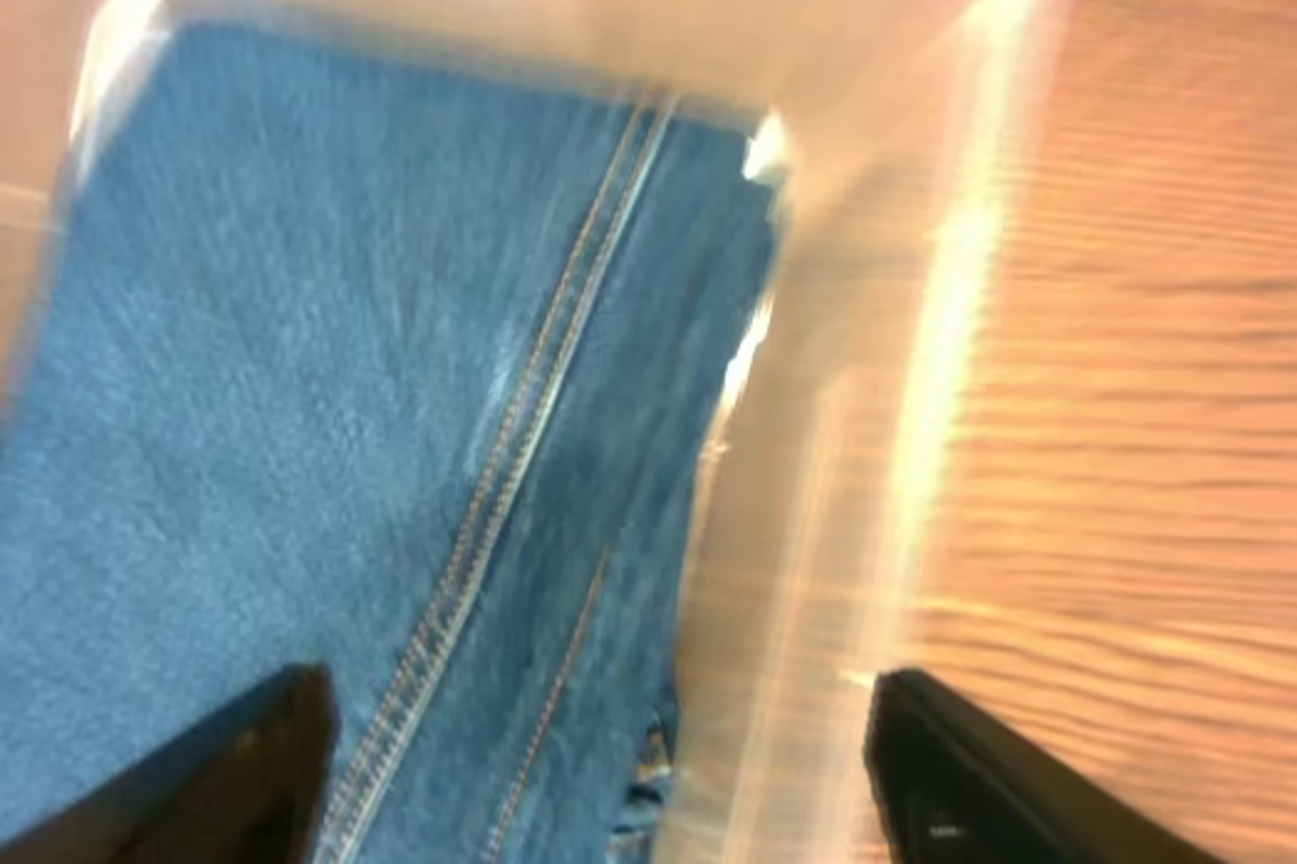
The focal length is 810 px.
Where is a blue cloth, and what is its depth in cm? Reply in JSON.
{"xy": [412, 268], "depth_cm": 19.7}
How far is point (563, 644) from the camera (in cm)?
20.0
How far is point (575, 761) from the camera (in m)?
0.204
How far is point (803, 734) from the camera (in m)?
0.276
